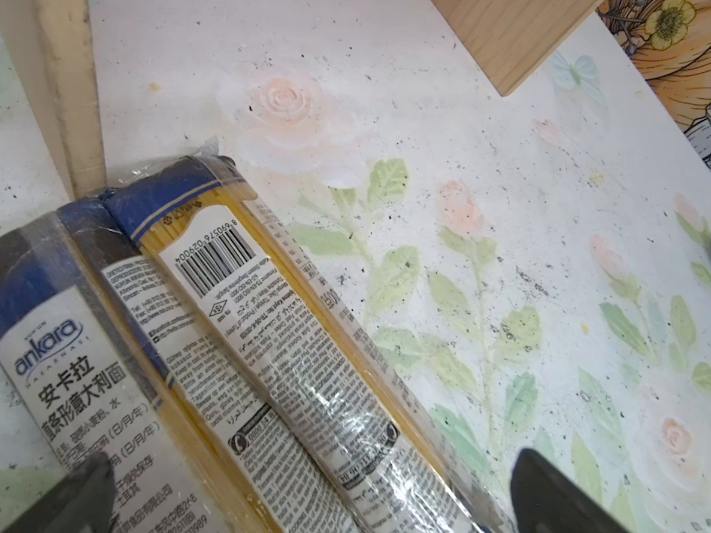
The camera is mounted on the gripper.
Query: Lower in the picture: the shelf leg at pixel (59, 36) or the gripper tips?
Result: the gripper tips
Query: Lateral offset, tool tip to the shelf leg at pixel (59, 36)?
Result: 2.9 inches left
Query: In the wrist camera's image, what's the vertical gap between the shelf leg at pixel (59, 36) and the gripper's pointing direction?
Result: 3.4 inches up
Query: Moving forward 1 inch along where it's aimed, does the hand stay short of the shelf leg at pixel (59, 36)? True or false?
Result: true
